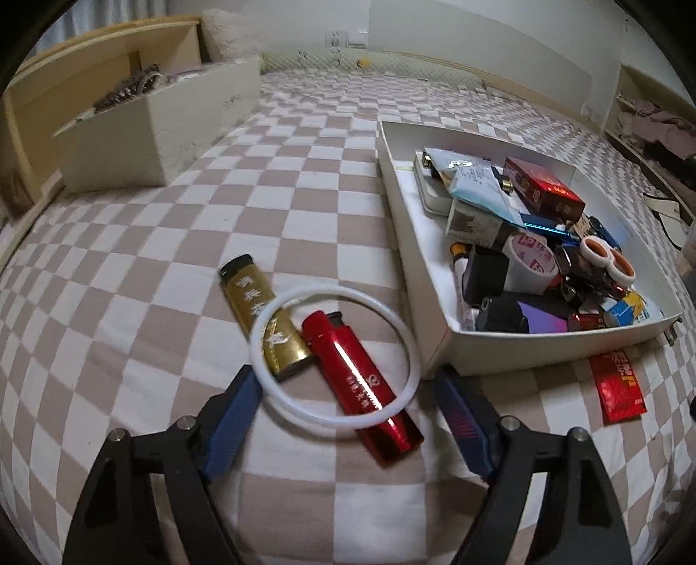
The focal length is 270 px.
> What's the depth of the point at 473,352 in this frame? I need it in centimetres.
Roughly 9.9 cm.
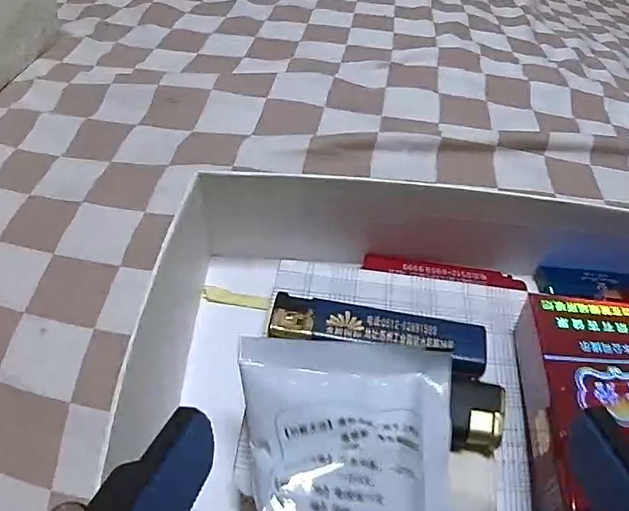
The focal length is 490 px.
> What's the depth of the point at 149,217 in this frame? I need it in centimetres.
Roughly 24.9 cm.
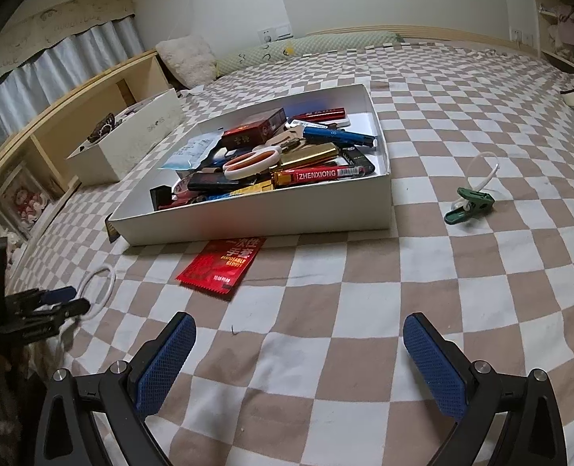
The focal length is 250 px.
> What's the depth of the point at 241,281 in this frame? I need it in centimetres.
Roughly 18.2 cm.
